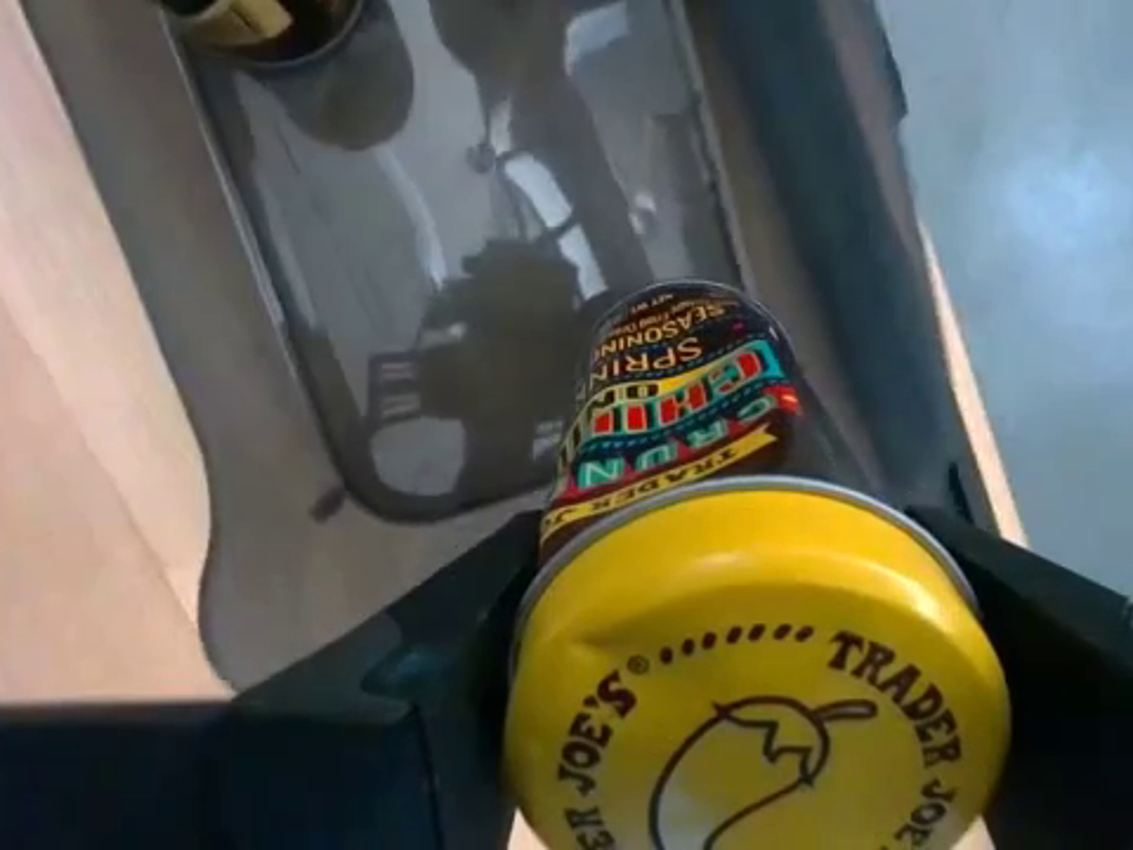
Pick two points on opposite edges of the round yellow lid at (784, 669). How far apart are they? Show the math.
Real size: about 4.3 cm
Edge pixels: (515, 669), (999, 669)
Size in pixels = 999 - 515 = 484 px
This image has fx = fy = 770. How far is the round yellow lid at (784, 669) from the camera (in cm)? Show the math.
Distance from the camera = focal length * real size / size in pixels = 770 * 4.3 / 484 = 6.8 cm
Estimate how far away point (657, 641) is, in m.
0.063
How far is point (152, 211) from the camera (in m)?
0.187
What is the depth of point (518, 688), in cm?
6.8
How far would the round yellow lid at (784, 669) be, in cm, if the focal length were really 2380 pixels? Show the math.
Distance from the camera = focal length * real size / size in pixels = 2380 * 4.3 / 484 = 21.1 cm
